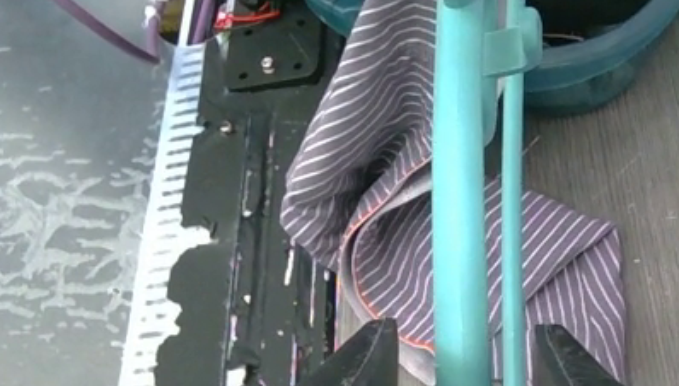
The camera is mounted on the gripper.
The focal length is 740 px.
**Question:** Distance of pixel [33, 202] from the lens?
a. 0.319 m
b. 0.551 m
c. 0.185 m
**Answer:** b

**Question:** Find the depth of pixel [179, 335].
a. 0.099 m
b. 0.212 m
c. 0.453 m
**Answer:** c

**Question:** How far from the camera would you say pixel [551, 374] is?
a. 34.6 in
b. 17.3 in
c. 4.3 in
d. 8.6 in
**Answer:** c

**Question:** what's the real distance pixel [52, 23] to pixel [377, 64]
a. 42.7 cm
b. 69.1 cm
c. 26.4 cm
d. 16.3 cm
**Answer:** a

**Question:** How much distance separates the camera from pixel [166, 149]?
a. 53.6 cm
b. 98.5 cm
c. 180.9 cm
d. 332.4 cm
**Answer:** a

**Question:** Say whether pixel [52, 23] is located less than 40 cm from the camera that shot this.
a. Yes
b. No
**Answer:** b

